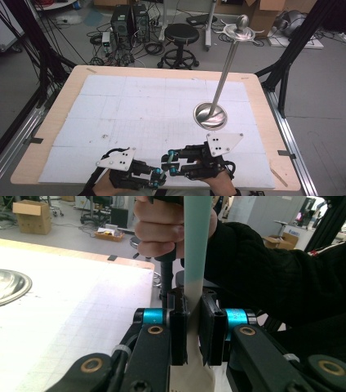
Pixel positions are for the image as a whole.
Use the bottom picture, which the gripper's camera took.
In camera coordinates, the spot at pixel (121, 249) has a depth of 94.2 inches.
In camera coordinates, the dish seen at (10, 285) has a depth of 11.8 inches.
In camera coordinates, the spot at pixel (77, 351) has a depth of 8.7 inches.
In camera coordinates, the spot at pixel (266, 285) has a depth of 10.2 inches.
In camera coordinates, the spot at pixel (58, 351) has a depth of 8.5 inches.
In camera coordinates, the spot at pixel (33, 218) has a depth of 87.3 inches.
